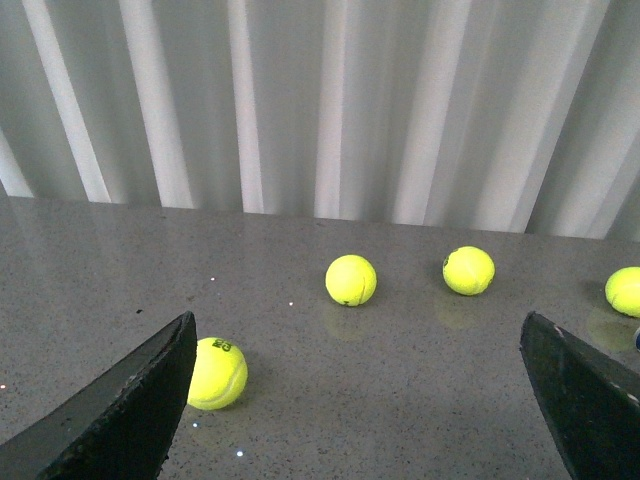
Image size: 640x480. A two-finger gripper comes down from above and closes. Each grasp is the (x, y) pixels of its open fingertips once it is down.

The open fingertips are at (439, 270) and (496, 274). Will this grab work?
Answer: Yes

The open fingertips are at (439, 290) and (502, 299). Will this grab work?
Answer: No

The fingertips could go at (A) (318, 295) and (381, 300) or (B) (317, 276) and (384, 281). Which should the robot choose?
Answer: B

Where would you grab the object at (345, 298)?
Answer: [[321, 280], [381, 287]]

